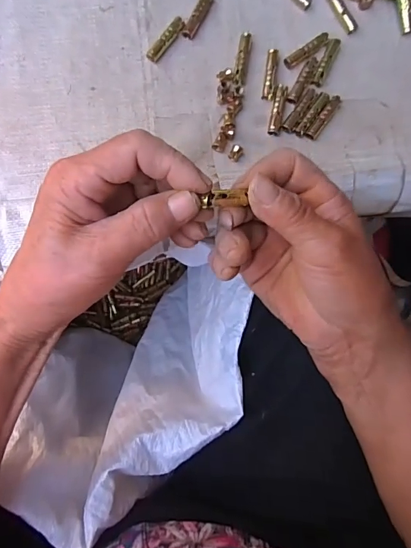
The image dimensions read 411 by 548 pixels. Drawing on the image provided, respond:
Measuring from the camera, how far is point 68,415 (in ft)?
1.33

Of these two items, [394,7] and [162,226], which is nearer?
[162,226]

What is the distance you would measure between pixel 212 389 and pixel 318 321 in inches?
7.04

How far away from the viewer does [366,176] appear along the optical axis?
317 millimetres

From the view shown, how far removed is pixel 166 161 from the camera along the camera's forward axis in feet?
0.61

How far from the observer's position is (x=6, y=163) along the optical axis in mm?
280

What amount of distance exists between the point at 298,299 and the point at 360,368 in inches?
2.27

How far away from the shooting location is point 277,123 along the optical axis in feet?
1.00

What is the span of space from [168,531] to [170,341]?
20.7 cm

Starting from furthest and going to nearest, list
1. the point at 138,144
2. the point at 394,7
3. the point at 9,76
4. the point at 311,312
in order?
the point at 394,7 > the point at 9,76 > the point at 311,312 > the point at 138,144

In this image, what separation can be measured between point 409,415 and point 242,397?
133mm

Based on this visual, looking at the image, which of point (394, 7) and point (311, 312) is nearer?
point (311, 312)

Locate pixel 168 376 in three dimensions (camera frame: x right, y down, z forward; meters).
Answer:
(-0.042, 0.106, 0.449)

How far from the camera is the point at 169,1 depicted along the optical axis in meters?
0.29

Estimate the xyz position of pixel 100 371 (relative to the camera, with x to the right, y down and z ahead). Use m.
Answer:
(-0.140, 0.121, 0.530)

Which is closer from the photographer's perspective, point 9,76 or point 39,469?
point 9,76

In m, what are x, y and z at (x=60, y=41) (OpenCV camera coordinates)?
(-0.112, -0.180, 0.284)

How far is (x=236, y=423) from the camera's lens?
1.172 ft

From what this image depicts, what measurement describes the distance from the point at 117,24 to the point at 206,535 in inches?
15.73

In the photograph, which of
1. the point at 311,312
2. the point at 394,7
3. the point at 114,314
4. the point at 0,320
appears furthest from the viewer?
the point at 114,314

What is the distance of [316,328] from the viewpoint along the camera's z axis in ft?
0.81

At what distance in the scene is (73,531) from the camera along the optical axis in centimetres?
31.7

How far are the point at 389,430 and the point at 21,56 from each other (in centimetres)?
36.6
